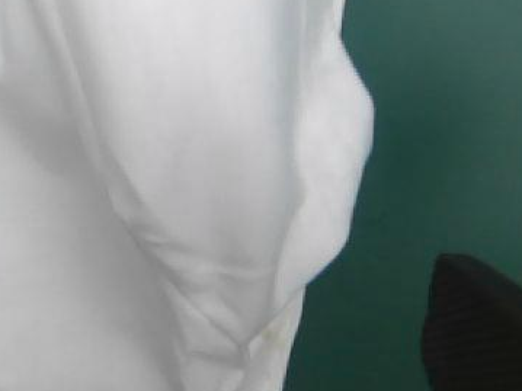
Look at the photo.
If the end effector wanted to touch the white cloth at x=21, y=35, how should it shift along each of its own axes?
Answer:
Left 3.4 cm, up 3.2 cm and forward 5.4 cm
